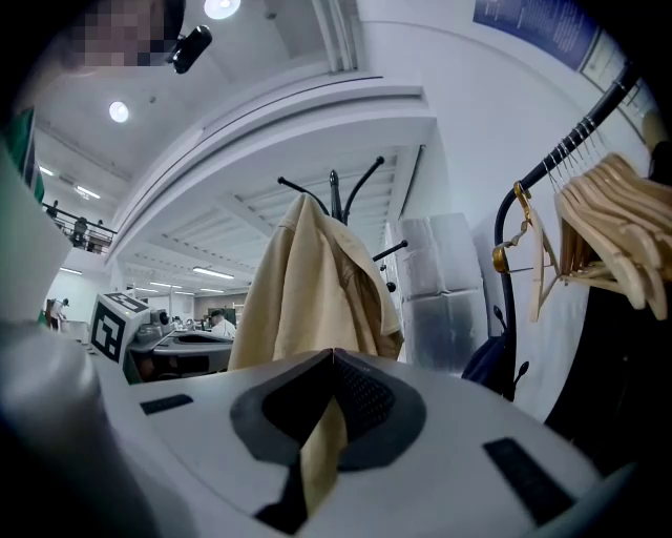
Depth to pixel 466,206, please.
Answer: Around 0.65 meters.
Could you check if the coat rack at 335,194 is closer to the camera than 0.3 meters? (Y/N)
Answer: N
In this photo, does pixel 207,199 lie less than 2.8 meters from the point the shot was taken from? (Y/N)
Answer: Y
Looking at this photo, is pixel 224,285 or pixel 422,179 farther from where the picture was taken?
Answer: Pixel 224,285.
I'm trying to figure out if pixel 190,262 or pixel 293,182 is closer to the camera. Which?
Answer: That would be pixel 293,182.
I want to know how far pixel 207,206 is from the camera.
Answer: Roughly 1.62 meters.
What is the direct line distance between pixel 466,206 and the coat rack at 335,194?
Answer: Close to 0.72 meters.
